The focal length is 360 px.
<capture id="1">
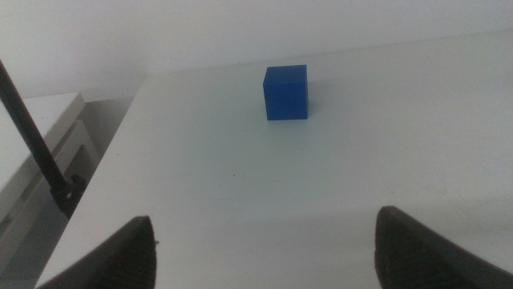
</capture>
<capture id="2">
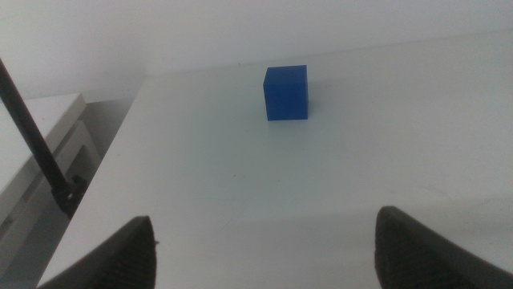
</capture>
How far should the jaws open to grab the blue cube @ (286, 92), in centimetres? 4.9
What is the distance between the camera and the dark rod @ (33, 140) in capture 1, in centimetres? 41.2
